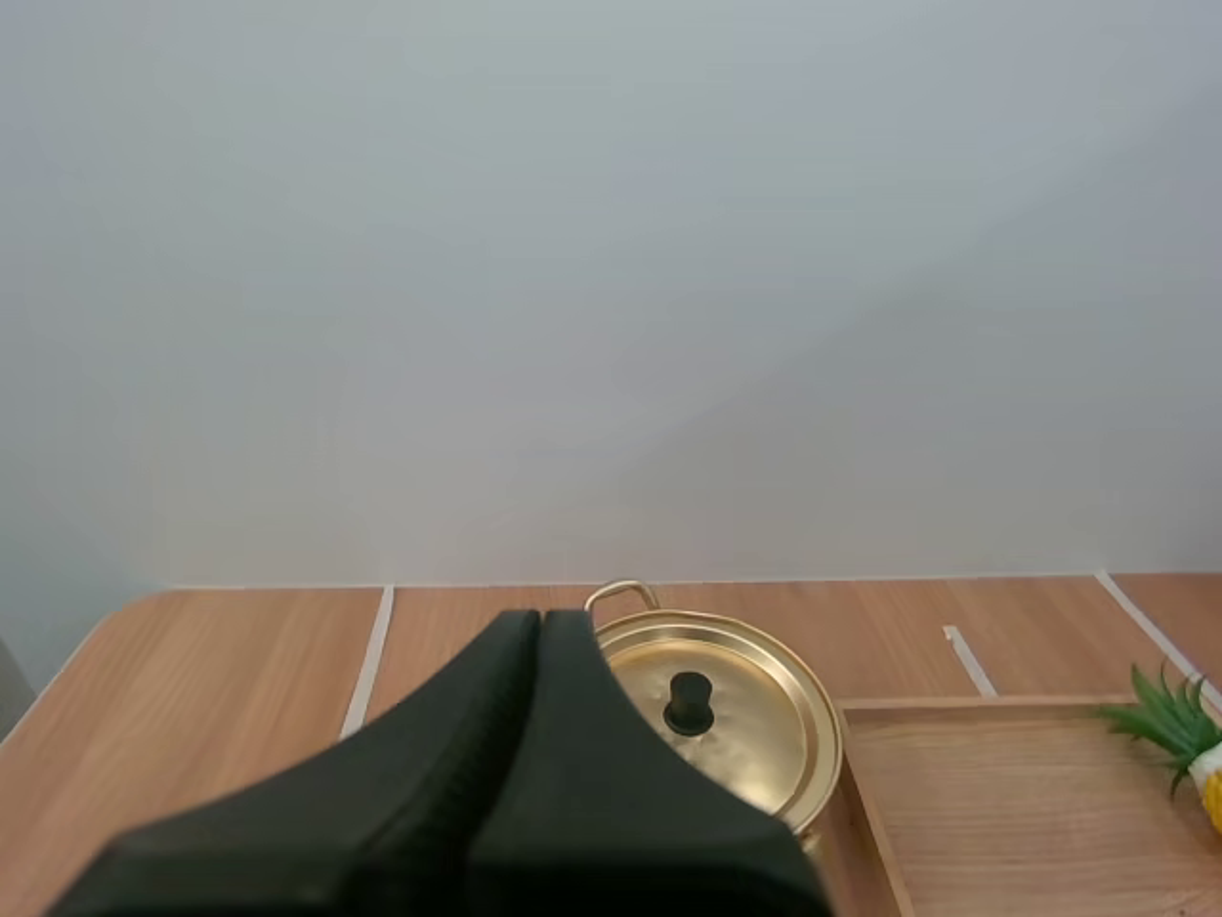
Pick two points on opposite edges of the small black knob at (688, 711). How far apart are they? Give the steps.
Actual size: about 3.1 cm
Opposite edges: (688, 673), (688, 734)
Size in pixels = 734 - 673 = 61 px
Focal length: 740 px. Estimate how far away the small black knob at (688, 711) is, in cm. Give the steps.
Distance = focal length * actual size / size in pixels = 740 * 3.1 / 61 = 37.6 cm
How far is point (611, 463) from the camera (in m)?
0.59
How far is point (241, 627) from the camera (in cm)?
58.1
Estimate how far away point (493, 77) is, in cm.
41.8
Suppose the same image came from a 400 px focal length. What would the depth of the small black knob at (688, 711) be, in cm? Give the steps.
Distance = focal length * actual size / size in pixels = 400 * 3.1 / 61 = 20.3 cm
